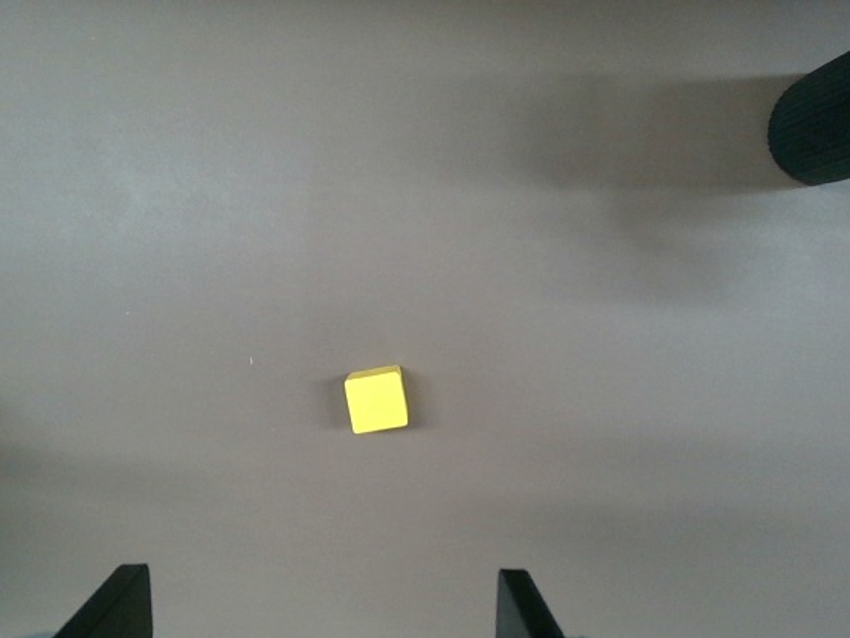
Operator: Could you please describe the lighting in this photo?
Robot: Dim and soft, with blurry shadows.
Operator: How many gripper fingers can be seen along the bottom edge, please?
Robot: There are two gripper fingers.
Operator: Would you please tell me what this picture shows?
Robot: A small yellow block sits on a plain grey surface, with two dark gripper fingers at the bottom edge and a dark, rounded object partly visible at the upper right.
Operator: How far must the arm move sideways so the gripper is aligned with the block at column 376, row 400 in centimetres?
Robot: 2.1 centimeters right
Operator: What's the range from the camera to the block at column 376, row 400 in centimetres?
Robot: roughly 52.5 centimeters
